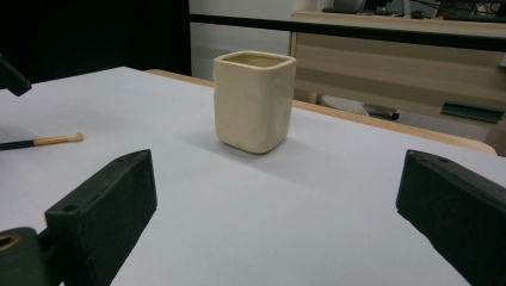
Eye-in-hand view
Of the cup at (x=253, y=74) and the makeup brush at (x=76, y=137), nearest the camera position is the cup.
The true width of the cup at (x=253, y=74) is 9.3 centimeters.
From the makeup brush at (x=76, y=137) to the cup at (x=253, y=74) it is 24.4 centimeters.
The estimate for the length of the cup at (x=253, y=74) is 13.4 centimeters.
